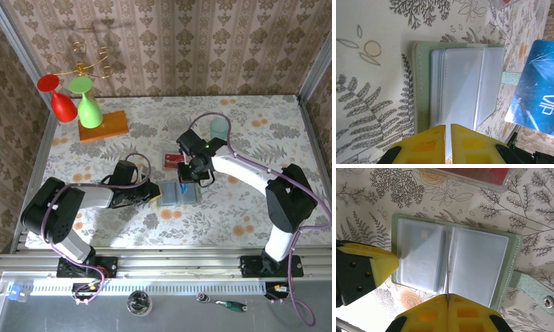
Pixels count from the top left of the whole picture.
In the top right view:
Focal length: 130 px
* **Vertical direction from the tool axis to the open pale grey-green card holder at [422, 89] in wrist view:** up
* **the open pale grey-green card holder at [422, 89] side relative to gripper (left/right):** left
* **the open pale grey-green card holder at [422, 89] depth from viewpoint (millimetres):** 80
